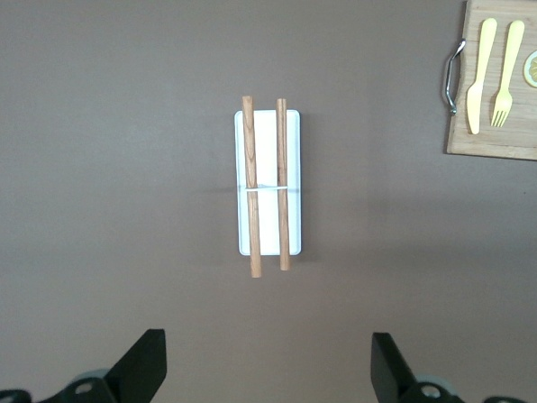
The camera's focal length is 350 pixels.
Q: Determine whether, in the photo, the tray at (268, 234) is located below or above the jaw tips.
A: In the photo, the tray at (268, 234) is above the jaw tips.
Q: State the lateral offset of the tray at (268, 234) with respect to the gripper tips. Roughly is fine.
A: Roughly 1 in to the left.
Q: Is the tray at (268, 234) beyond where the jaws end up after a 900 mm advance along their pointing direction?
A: no
